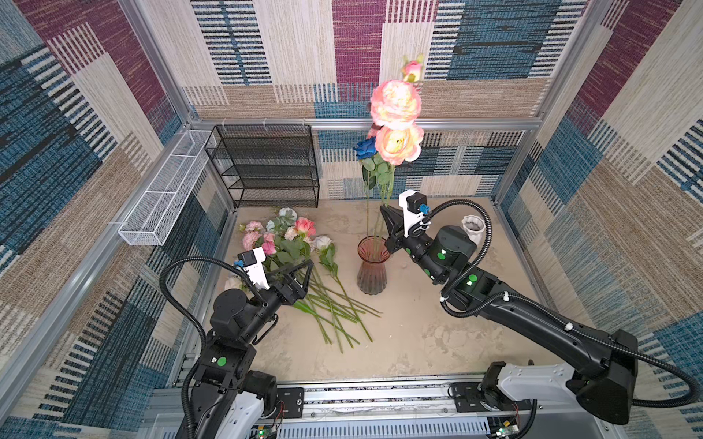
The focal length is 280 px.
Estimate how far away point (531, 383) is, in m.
0.557
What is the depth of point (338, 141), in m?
1.058
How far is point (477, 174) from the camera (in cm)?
119.3
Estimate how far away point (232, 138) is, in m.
1.021
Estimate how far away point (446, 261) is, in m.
0.497
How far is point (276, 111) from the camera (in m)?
0.948
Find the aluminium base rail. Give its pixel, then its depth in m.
(417, 405), 0.741 m
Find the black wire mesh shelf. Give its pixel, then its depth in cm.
(261, 166), 112.7 cm
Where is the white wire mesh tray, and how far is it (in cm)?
(176, 176), 83.4 cm
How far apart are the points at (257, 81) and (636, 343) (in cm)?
106.1
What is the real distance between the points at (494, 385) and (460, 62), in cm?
89.1
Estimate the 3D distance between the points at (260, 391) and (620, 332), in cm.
69.0
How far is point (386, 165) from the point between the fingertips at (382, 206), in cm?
16.2
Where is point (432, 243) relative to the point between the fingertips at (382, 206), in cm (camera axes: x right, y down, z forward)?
8.0, 7.8, -13.8
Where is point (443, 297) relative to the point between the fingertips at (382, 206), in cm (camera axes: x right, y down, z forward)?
9.9, 17.7, -13.5
